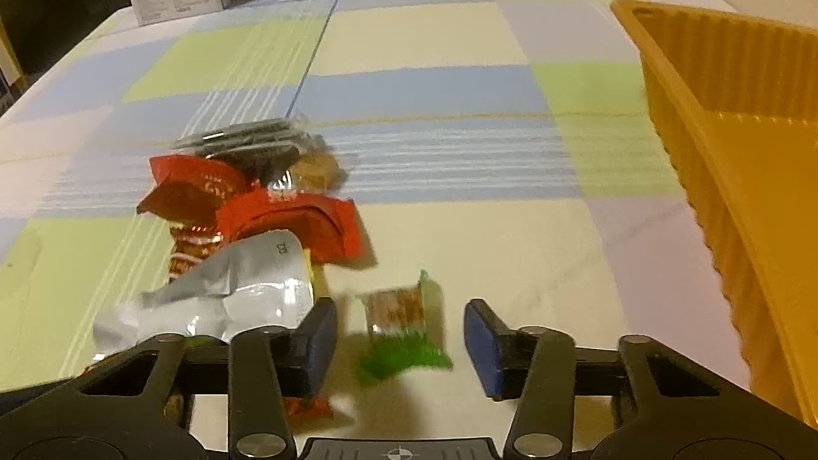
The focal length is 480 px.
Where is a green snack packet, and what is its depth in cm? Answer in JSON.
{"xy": [401, 344], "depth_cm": 16.3}
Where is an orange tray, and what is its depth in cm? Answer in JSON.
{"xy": [780, 128], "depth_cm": 24.3}
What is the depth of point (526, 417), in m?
0.064
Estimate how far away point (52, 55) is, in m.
0.748
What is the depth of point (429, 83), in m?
0.322
